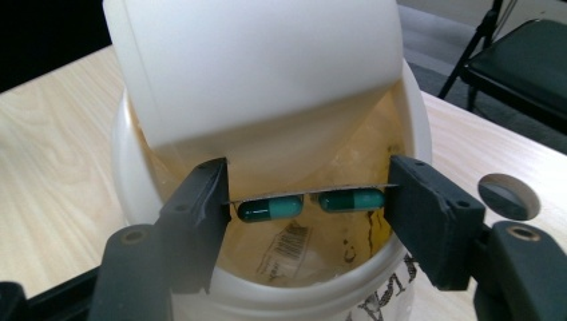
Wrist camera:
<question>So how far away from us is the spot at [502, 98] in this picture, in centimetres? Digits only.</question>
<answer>72.9</answer>
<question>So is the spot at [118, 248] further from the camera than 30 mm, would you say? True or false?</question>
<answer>True</answer>
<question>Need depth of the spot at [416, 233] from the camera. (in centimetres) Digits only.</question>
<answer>8.1</answer>
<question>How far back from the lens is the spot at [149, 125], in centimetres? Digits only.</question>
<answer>7.1</answer>
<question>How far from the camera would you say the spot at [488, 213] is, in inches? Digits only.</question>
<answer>9.9</answer>
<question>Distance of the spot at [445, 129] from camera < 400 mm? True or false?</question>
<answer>True</answer>
